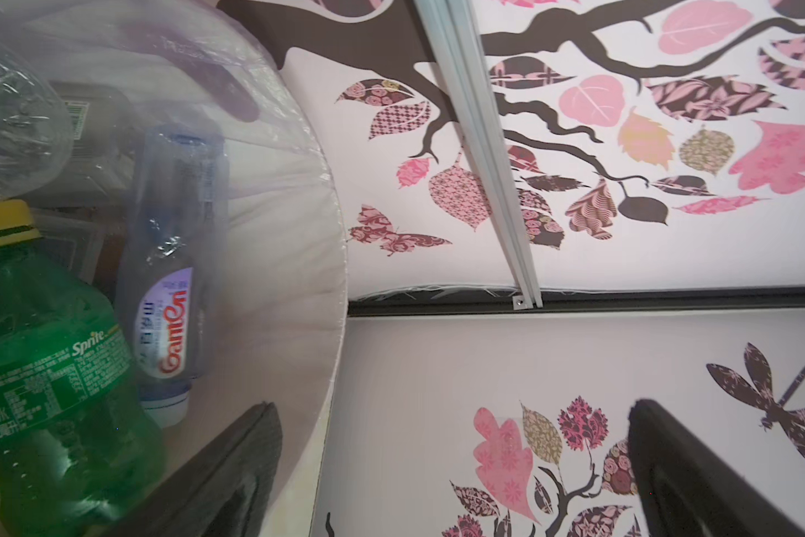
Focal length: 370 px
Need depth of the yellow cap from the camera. Roughly 177 millimetres from the viewpoint.
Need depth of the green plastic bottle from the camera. Roughly 165 millimetres from the viewpoint.
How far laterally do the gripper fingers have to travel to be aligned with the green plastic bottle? It comes to 186 millimetres to the left.
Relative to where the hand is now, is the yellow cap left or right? Going by the photo, left.
